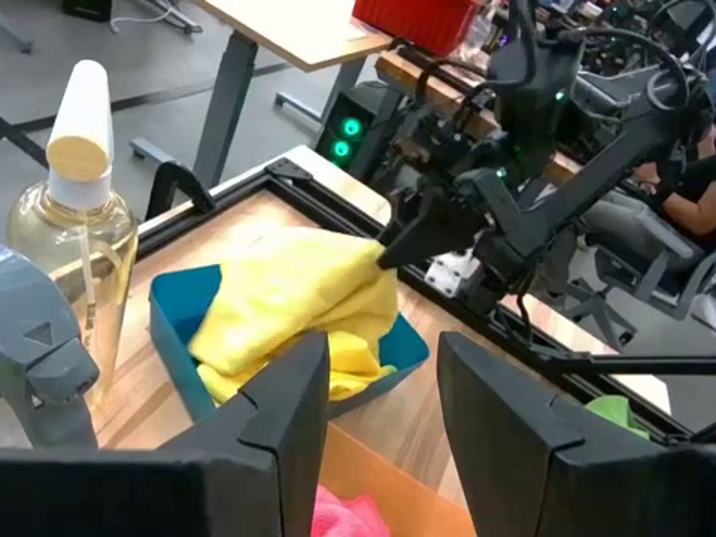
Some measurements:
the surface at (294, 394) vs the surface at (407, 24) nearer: The surface at (294, 394)
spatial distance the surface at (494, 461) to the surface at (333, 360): 37 cm
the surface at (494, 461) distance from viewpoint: 8 cm
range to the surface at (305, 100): 329 cm
